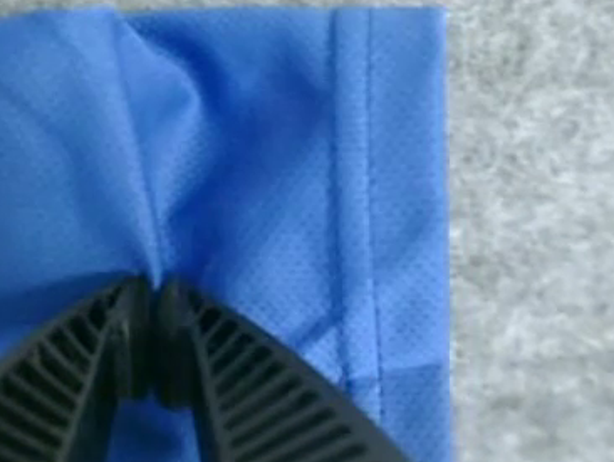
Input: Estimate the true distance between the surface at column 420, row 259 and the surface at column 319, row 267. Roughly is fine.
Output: 2 centimetres
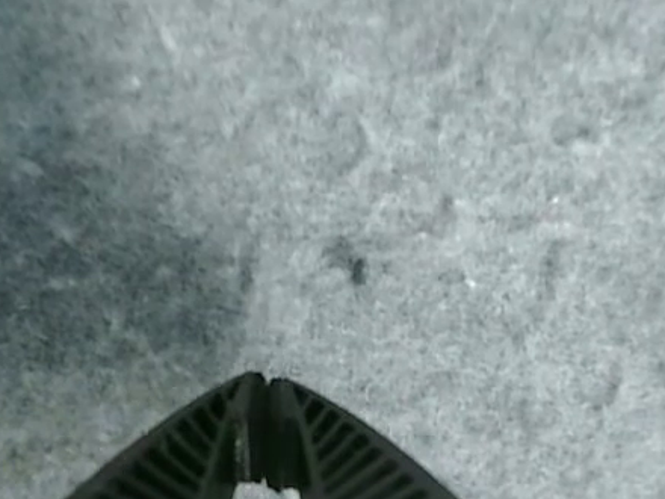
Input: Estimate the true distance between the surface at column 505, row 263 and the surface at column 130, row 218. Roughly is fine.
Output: 9 centimetres
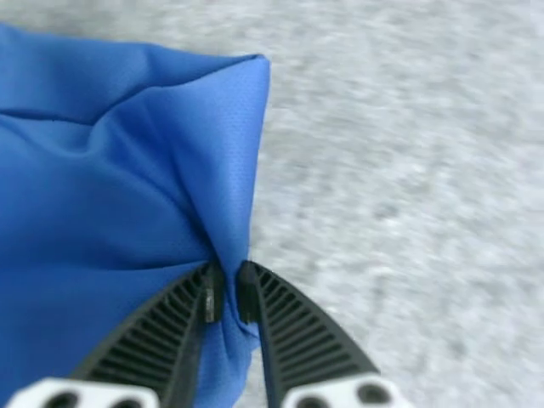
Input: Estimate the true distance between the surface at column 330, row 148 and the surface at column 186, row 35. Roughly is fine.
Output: 8 centimetres
